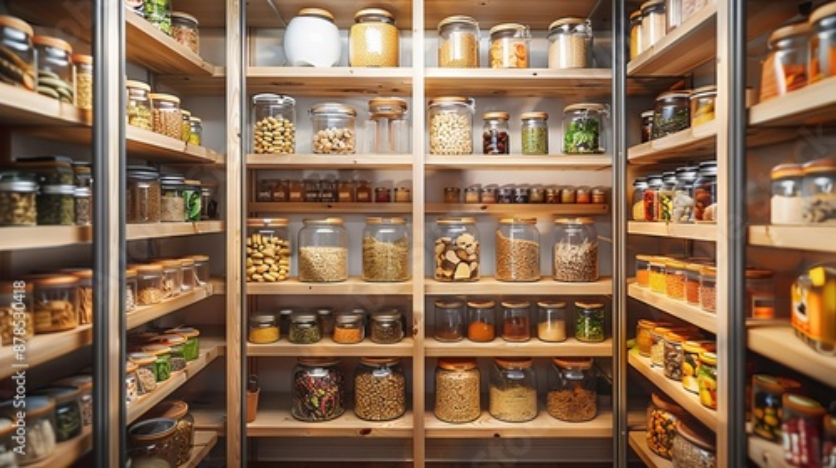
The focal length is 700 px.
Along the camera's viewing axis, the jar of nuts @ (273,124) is 7 feet out.
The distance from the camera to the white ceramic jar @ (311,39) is 7 feet.
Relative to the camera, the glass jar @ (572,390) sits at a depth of 7 feet.
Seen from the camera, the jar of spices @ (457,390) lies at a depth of 7 feet.
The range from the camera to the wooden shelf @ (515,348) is 7 feet.
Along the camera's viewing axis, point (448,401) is 7 feet out.
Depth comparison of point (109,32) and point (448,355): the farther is point (448,355).
